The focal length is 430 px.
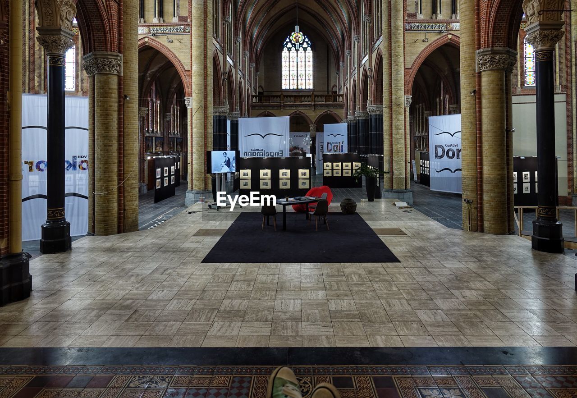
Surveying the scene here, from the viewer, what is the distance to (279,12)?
4128 cm

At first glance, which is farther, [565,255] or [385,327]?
[565,255]

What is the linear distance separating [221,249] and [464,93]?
7.56 m

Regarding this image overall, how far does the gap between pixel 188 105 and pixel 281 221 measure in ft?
28.2

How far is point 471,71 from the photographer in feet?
36.9

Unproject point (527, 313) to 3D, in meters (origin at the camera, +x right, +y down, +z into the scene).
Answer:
(3.05, 1.47, 5.49)

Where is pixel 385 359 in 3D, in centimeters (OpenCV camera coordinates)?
(98, 162, 432)

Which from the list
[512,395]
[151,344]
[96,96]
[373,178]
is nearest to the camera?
[512,395]

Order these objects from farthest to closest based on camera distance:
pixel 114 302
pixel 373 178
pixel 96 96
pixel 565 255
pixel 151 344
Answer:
1. pixel 373 178
2. pixel 96 96
3. pixel 565 255
4. pixel 114 302
5. pixel 151 344

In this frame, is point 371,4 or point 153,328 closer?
point 153,328

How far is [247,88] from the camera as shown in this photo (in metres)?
37.4

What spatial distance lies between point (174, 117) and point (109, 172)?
22456 mm

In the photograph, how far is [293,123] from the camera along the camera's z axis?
46.7m

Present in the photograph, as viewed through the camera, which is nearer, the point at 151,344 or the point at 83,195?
the point at 151,344

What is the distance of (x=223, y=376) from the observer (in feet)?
13.2

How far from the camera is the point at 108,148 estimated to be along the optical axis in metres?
11.0

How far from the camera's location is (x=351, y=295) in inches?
247

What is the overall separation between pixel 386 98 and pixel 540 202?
1149cm

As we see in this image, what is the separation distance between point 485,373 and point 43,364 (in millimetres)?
4291

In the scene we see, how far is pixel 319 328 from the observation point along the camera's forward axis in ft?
16.8

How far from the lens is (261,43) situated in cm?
4419

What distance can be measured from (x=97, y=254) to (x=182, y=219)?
5085mm

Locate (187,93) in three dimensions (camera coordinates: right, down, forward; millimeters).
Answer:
(-4682, -4880, 19859)
